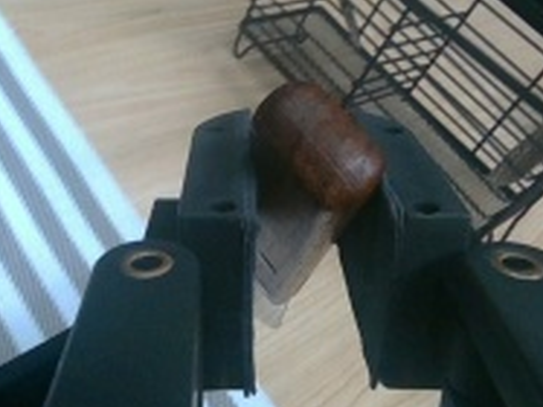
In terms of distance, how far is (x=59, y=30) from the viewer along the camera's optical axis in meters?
0.383

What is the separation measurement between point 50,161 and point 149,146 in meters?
0.056

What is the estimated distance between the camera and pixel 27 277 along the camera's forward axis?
28.0 centimetres

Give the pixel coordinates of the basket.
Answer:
(434, 27)

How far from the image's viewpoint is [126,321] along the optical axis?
62 millimetres

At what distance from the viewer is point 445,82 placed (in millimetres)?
517

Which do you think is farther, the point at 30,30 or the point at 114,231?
the point at 30,30

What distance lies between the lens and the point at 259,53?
17.48 inches

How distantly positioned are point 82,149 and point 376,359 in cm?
27.6

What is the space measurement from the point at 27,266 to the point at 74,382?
9.75 inches

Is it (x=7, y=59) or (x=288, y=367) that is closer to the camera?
(x=288, y=367)

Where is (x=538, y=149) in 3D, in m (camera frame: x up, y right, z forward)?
(0.026, 0.127, 0.306)

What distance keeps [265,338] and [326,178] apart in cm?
23.5

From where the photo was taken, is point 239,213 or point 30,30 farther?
point 30,30

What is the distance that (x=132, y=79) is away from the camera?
1.246 ft

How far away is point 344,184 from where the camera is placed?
0.085 m

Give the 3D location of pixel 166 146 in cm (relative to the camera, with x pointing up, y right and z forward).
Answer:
(3.3, -6.0, 35.8)

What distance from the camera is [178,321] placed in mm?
62
